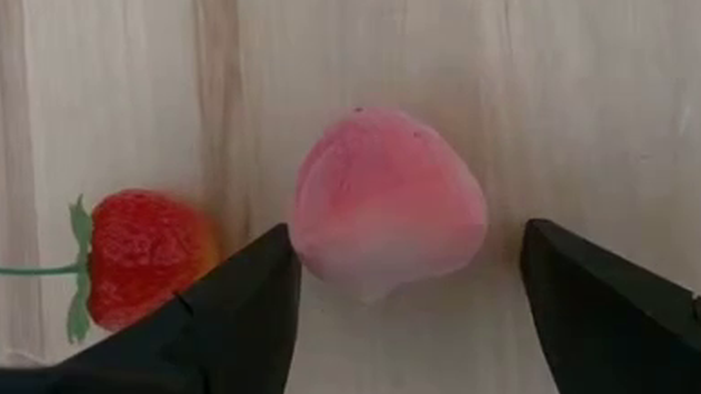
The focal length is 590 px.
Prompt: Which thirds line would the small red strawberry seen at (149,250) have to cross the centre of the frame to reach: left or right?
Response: right

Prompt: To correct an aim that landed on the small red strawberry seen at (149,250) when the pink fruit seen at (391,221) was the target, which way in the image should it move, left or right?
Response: right

